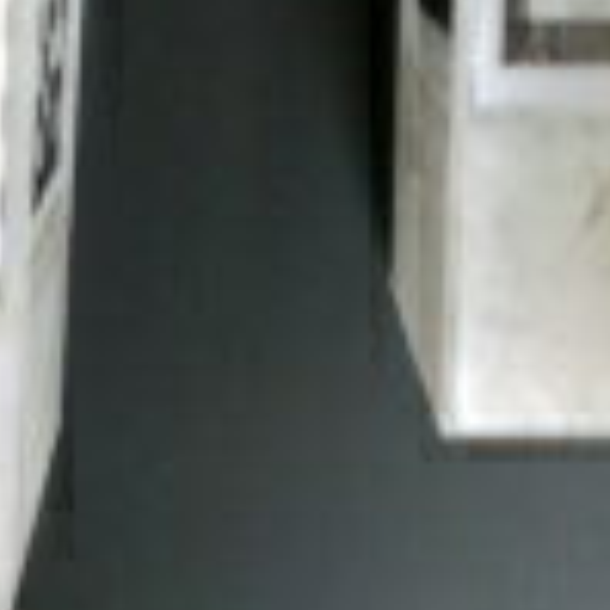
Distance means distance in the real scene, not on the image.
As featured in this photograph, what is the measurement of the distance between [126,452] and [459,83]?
0.186ft

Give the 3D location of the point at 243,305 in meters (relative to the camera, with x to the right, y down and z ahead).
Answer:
(-0.008, 0.000, 0.126)

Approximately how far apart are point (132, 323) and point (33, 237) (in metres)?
0.03

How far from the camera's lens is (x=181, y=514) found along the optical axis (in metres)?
0.13

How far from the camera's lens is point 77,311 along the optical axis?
0.12 meters

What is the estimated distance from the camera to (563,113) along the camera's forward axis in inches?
3.66

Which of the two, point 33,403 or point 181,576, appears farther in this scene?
point 181,576

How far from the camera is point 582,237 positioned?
3.72 inches

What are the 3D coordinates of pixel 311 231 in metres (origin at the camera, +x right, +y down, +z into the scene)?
(0.001, -0.005, 0.125)

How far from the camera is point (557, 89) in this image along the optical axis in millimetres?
93

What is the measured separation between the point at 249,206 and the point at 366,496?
0.091ft

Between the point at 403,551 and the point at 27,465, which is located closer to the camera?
the point at 27,465

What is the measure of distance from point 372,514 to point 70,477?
0.133 feet

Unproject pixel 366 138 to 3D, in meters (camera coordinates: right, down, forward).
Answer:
(0.008, -0.012, 0.124)

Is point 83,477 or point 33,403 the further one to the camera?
point 83,477

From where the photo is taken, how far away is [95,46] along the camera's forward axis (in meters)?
0.12

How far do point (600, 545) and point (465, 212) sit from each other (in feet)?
0.18

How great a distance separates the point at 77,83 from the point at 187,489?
33mm

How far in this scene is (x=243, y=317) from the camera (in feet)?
0.41

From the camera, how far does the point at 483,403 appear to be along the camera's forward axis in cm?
9.6

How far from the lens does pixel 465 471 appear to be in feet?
0.43
